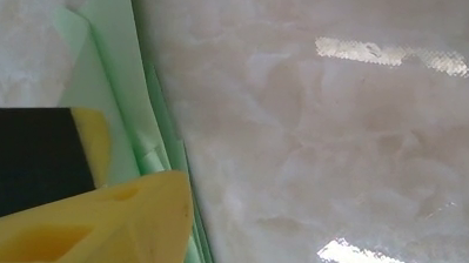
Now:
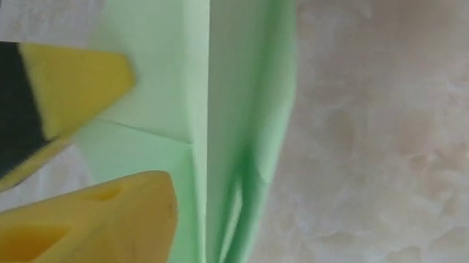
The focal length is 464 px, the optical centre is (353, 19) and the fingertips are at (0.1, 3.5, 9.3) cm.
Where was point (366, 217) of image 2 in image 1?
[317, 204]
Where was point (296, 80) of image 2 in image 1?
[228, 15]
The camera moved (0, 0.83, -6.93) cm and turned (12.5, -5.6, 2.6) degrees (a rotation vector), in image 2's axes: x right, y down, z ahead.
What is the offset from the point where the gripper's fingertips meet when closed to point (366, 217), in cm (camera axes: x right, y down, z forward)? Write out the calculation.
In image 1: (317, 204)
Lens distortion: small
Corrected for the turn = (317, 204) rotated by (-12.5, 5.6, -2.6) degrees = (373, 335)
Parallax in y = 335 - 217 = 118 px
Pixels from centre = 335 - 19 = 316 px
Depth = (focal length × move down - pixels from centre × move ahead) / parallax = (464 × 0.83 - 316 × (-6.93)) / 118 = (385.12 - (-2189.88)) / 118 = 2575 / 118 = 21.8 cm
Right of the camera ≈ 0.6 cm
Down from the camera ≈ 9.5 cm
Offset = (right, down, depth) - fingertips = (0.6, 9.5, 21.8) - (0.1, 3.5, 9.3) = (0.5, 6.0, 12.5) cm
Between the fingers? no
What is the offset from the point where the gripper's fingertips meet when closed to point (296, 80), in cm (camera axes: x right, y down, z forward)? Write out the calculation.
In image 1: (228, 15)
Lens distortion: small
Corrected for the turn = (228, 15) rotated by (-12.5, 5.6, -2.6) degrees = (276, 121)
Parallax in y = 121 - 80 = 41 px
Pixels from centre = 121 - 19 = 102 px
Depth = (focal length × move down - pixels from centre × move ahead) / parallax = (464 × 0.83 - 102 × (-6.93)) / 41 = (385.12 - (-706.86)) / 41 = 1091.98 / 41 = 26.6 cm
Right of the camera = (x - centre x) × depth / focal length = (296 - 353) × 26.6 / 464 = -3.3 cm
Down from the camera = (y - centre y) × depth / focal length = (80 - 19) × 26.6 / 464 = 3.5 cm
Offset = (right, down, depth) - fingertips = (-3.3, 3.5, 26.6) - (0.1, 3.5, 9.3) = (-3.4, 0.0, 17.3) cm
Between the fingers? no
